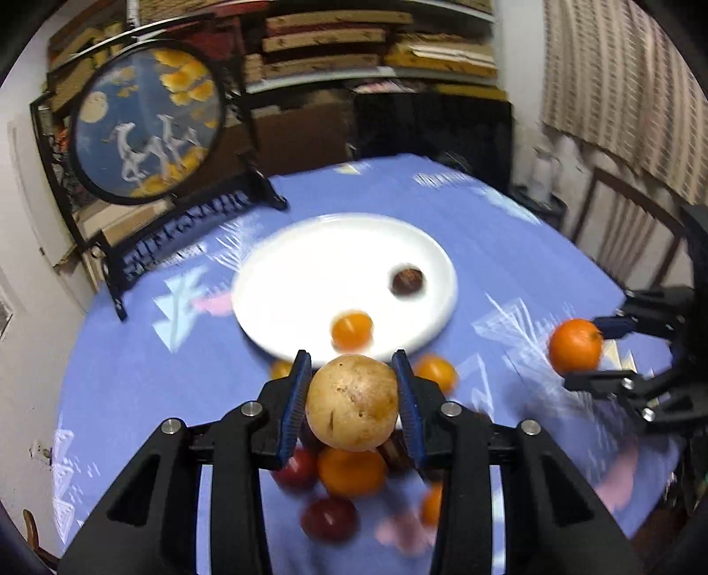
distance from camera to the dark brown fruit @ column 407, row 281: 29.4 cm
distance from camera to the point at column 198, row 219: 45.5 cm
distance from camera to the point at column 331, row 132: 108.3 cm
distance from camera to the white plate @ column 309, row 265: 36.4 cm
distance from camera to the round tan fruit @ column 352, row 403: 9.6 cm
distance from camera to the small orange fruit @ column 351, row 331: 23.7 cm
